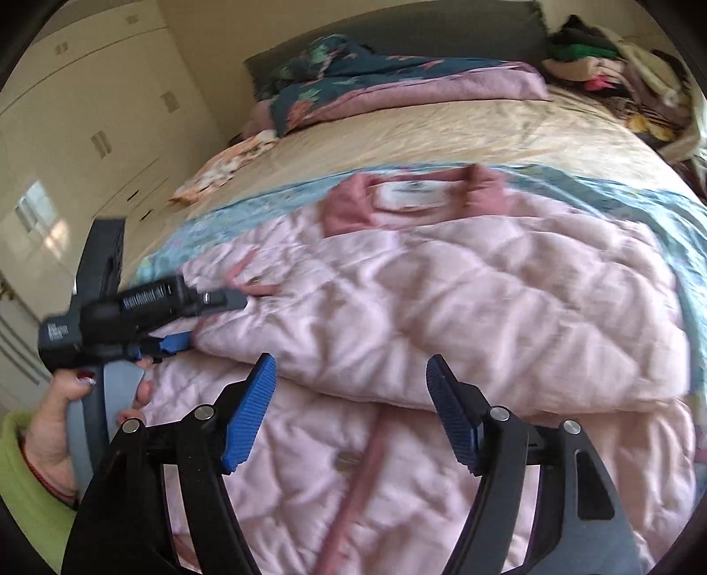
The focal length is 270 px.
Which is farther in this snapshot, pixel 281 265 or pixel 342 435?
pixel 281 265

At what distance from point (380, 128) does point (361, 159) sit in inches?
10.43

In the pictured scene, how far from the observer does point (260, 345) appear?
0.637 feet

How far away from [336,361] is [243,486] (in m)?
0.12

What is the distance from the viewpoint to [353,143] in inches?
26.15

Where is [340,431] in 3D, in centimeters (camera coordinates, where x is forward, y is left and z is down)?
(16.5, 0.7, 9.5)

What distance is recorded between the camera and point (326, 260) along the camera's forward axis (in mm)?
249

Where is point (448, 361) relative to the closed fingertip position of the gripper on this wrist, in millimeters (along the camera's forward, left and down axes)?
(18, -55, 5)

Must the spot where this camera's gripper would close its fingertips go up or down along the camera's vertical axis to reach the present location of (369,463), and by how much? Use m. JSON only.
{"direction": "down", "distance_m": 0.071}

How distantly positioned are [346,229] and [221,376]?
0.21 m

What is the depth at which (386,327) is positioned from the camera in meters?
0.17

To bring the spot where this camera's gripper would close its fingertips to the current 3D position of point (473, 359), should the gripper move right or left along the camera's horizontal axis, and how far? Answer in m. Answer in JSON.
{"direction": "right", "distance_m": 0.070}

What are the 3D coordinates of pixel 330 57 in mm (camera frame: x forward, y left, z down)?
(964, 107, -1144)

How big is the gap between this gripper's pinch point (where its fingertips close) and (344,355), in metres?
0.04

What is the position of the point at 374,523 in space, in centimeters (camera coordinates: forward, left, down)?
(11.4, -1.3, 13.5)

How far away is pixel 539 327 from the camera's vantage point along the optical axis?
0.13m

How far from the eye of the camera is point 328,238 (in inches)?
10.90

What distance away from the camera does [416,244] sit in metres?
0.22

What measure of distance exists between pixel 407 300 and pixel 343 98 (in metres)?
1.08

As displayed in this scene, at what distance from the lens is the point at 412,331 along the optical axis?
0.17 metres

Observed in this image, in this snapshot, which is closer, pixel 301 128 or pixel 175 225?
pixel 175 225

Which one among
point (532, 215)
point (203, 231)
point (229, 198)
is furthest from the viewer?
point (229, 198)

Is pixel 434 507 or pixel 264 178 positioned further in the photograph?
pixel 264 178

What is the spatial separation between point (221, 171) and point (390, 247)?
973 millimetres

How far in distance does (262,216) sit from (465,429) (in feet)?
1.65

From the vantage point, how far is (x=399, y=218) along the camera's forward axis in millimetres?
323

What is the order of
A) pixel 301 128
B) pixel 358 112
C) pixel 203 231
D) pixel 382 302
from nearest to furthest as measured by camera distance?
1. pixel 382 302
2. pixel 203 231
3. pixel 358 112
4. pixel 301 128
